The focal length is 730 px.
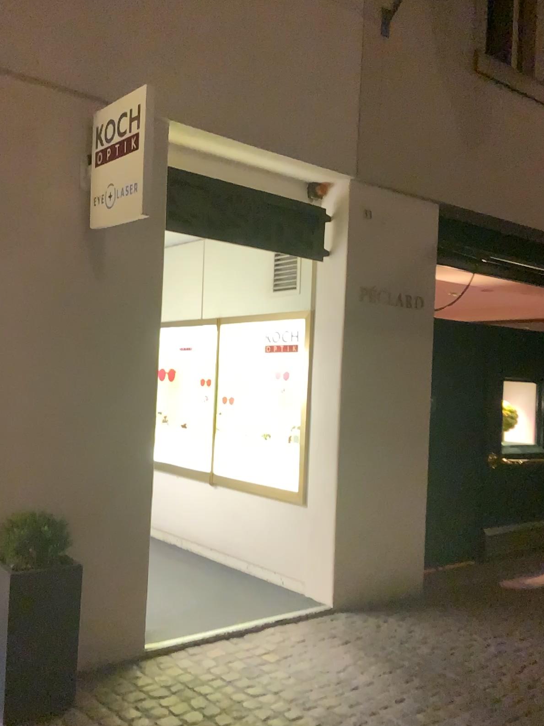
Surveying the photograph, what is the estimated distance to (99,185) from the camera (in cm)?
362

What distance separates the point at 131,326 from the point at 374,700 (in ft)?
7.85

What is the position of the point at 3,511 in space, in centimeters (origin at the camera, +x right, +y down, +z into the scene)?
(-135, 75, 370)

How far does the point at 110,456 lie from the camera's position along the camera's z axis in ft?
13.4

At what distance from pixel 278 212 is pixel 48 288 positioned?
5.78 ft

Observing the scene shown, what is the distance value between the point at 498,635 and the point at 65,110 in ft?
13.5

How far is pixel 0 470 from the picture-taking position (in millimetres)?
3699

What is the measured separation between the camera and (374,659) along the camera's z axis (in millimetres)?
4285

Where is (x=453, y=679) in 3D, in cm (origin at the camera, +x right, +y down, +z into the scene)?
(101, 177, 406)

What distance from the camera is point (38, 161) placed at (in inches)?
149

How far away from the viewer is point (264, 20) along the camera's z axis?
15.5 ft

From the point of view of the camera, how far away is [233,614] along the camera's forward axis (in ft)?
15.7

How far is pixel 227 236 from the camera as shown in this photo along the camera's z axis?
189 inches

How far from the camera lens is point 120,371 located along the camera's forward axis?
412cm

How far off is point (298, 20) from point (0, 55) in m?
2.17

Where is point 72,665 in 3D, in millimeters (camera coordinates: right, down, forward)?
(-978, 1485, 3584)

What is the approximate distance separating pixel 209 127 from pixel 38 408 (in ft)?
6.39

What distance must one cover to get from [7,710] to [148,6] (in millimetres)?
3700
